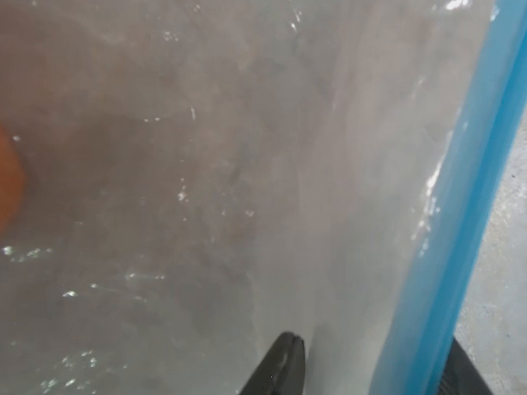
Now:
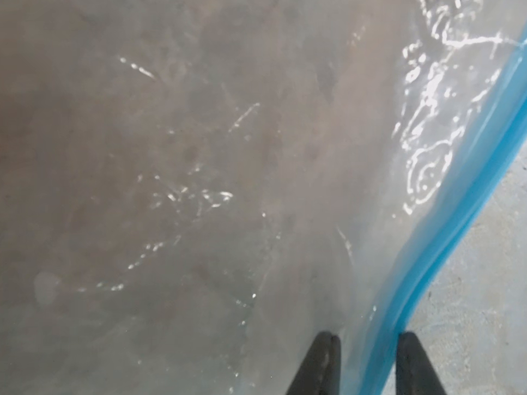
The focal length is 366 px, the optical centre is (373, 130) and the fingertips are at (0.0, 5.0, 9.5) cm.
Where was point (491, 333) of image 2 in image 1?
[492, 325]
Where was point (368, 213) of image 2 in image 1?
[375, 223]
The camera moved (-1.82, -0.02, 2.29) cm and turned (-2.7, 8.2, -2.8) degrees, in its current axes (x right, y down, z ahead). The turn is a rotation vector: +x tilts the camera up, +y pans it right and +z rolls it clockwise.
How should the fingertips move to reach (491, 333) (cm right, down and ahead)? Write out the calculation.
Match in image 1: (492, 325)
Lens distortion: small
Without the rotation = (492, 325) rotated by (2.7, -8.2, 2.8) degrees = (426, 301)
Disparity in x = 426 - 491 = -65 px
Pixels from centre = 426 - 373 = 53 px
Depth = (focal length × move right - pixels from centre × move ahead) / disparity = (366 × (-1.82) - 53 × 2.29) / (-65) = (-666.12 - 121.37) / (-65) = -787.49 / (-65) = 12.1 cm
Right of the camera ≈ 3.9 cm
Down from the camera ≈ 6.3 cm
From the fingertips = (right, down, depth) - fingertips = (3.9, 6.3, 12.1) - (0.0, 5.0, 9.5) = (3.9, 1.3, 2.6) cm
Between the fingers? no
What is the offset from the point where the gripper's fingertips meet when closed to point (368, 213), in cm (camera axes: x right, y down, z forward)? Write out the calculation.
Match in image 1: (375, 223)
Lens distortion: small
Without the rotation = (375, 223) rotated by (2.7, -8.2, 2.8) degrees = (318, 204)
Disparity in x = 318 - 368 = -50 px
Pixels from centre = 318 - 373 = -55 px
Depth = (focal length × move right - pixels from centre × move ahead) / disparity = (366 × (-1.82) - (-55) × 2.29) / (-50) = (-666.12 - (-125.95)) / (-50) = -540.17 / (-50) = 10.8 cm
Right of the camera ≈ -0.2 cm
Down from the camera ≈ 2.3 cm
From the fingertips = (right, down, depth) - fingertips = (-0.2, 2.3, 10.8) - (0.0, 5.0, 9.5) = (-0.2, -2.7, 1.3) cm
Between the fingers? no
